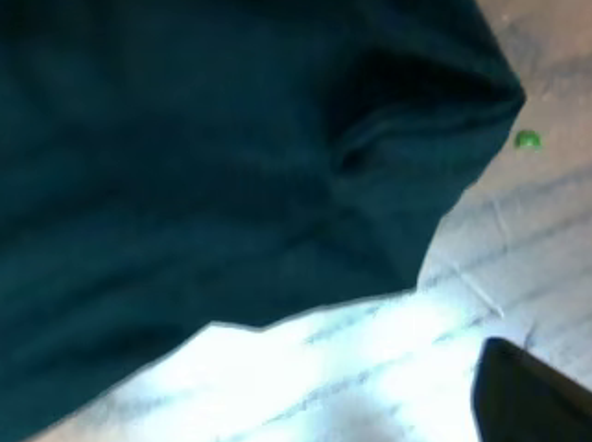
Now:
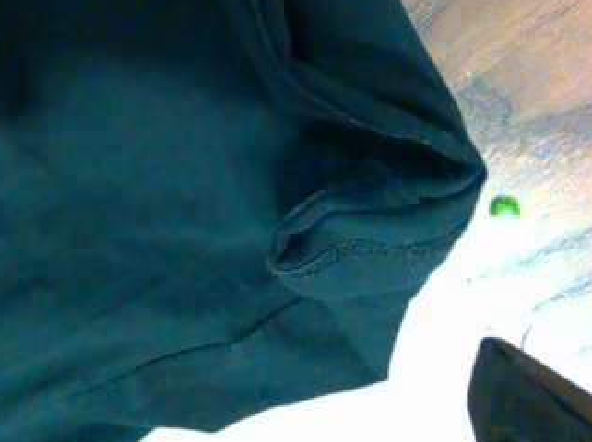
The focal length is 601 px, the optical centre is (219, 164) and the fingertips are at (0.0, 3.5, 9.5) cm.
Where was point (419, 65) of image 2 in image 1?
[469, 5]
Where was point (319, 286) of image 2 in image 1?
[368, 200]
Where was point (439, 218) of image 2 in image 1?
[479, 140]
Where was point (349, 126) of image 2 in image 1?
[408, 54]
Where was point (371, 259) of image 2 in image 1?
[415, 176]
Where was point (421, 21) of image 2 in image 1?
out of view
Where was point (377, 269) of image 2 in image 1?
[419, 186]
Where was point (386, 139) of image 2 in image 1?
[441, 66]
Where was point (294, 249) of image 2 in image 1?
[350, 165]
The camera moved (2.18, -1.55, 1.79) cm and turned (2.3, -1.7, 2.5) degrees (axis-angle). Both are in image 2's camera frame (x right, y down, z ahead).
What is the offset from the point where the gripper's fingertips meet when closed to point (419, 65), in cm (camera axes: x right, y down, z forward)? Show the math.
Match in image 1: (469, 5)
Lens distortion: small
With the camera's turn undone = (469, 5) rotated by (-2.3, 1.7, -2.5) degrees = (481, 18)
Shift in x = 481 - 419 = 62 px
Pixels from centre = 481 - 219 = 262 px
Depth = (focal length * move right - pixels from centre * move ahead) / shift = (601 * 2.18 - 262 * 1.79) / 62 = (1310.18 - 468.98) / 62 = 841.2 / 62 = 13.6 cm
Right of the camera = (x - centre x) * depth / focal length = (419 - 219) * 13.6 / 601 = 4.5 cm
Down from the camera = (y - centre y) * depth / focal length = (65 - 164) * 13.6 / 601 = -2.2 cm
Offset = (right, down, depth) - fingertips = (4.5, -2.2, 13.6) - (0.0, 3.5, 9.5) = (4.5, -5.7, 4.1) cm
If I closed now, would that point be between the fingertips? no
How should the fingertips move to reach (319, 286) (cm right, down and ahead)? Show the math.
Match in image 1: (368, 200)
Lens distortion: small
With the camera's turn undone = (368, 200) rotated by (-2.3, 1.7, -2.5) degrees = (390, 218)
Shift in x = 390 - 319 = 71 px
Pixels from centre = 390 - 219 = 171 px
Depth = (focal length * move right - pixels from centre * move ahead) / shift = (601 * 2.18 - 171 * 1.79) / 71 = (1310.18 - 306.09) / 71 = 1004.09 / 71 = 14.1 cm
Right of the camera = (x - centre x) * depth / focal length = (319 - 219) * 14.1 / 601 = 2.3 cm
Down from the camera = (y - centre y) * depth / focal length = (286 - 164) * 14.1 / 601 = 2.9 cm
Offset = (right, down, depth) - fingertips = (2.3, 2.9, 14.1) - (0.0, 3.5, 9.5) = (2.3, -0.6, 4.6) cm
If I closed now, would that point be between the fingertips? no
